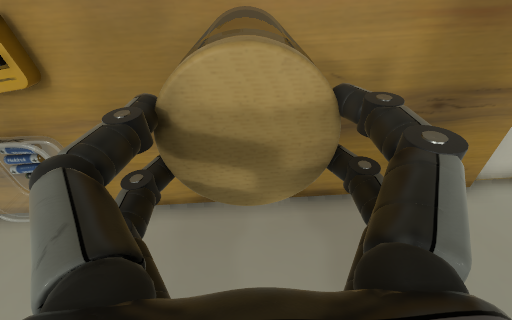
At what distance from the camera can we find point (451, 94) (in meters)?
0.322

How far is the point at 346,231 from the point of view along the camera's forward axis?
1.214ft

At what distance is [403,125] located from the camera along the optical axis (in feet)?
0.270

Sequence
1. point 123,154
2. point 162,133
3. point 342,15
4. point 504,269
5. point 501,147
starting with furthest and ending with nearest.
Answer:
point 501,147, point 504,269, point 342,15, point 162,133, point 123,154

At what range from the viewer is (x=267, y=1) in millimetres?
251

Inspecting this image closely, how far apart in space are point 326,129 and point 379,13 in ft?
0.745

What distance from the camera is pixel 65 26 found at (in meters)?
0.258

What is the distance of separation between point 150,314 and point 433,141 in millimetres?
84

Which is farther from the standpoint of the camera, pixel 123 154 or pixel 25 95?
pixel 25 95

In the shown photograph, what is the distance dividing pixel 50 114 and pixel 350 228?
0.467 meters

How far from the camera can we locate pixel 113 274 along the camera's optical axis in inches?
1.71

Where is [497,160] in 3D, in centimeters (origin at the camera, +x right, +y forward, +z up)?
(43.5, 42.1, -0.1)

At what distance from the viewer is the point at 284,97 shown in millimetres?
111

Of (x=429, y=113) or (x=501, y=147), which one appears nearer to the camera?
(x=429, y=113)

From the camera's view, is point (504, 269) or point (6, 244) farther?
point (6, 244)

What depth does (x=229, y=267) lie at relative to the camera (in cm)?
33.1

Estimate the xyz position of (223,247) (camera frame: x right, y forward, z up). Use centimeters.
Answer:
(-5.0, 35.7, -13.4)

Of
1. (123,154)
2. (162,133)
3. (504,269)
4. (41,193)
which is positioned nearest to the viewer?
(41,193)

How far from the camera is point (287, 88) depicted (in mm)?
108

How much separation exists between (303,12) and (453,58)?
20.2cm

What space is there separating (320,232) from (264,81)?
320 mm

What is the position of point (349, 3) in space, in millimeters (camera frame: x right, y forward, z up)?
(102, 255, 170)

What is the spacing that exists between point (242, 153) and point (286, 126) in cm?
2.8
